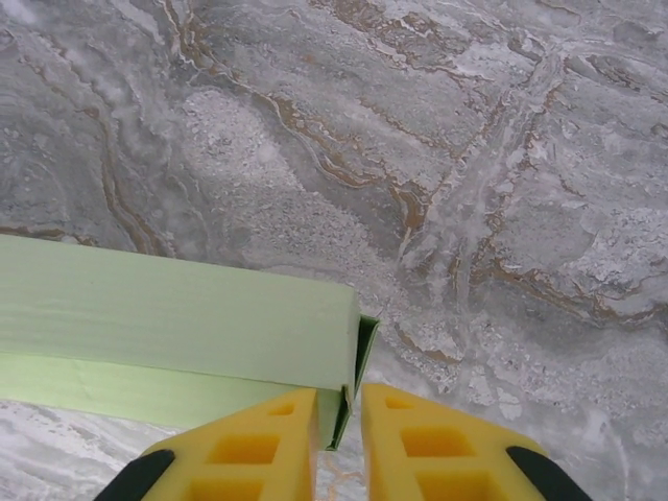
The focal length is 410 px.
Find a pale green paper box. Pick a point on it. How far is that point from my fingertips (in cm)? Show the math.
Where the fingertips would meet: pixel (340, 405), depth ≈ 9.3 cm
Pale green paper box: pixel (163, 341), depth ≈ 9.9 cm
Forward = object depth - fingertip depth = 9.9 - 9.3 = 0.6 cm
Right of the fingertips ≈ -4.3 cm
Down from the fingertips ≈ -1.3 cm
Total distance = √(forward² + right² + down²) = √(0.6² + (-4.3)² + (-1.3)²) = 4.5 cm
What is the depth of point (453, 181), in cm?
24.9
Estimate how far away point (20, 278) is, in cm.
11.1
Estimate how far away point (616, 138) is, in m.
0.262
